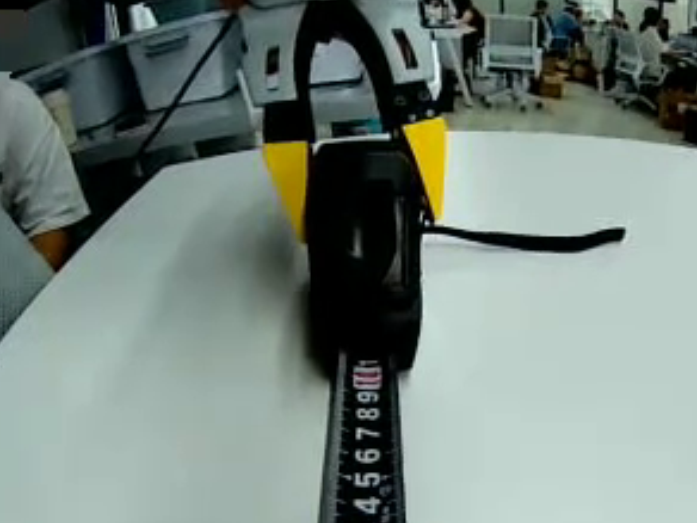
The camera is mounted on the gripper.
farther from lens, the case seen at 361,251 or the spot at pixel 526,91 = spot at pixel 526,91
the spot at pixel 512,89 depth (from camera) (m) = 4.045
the spot at pixel 507,325 depth from viewpoint (m) = 0.232
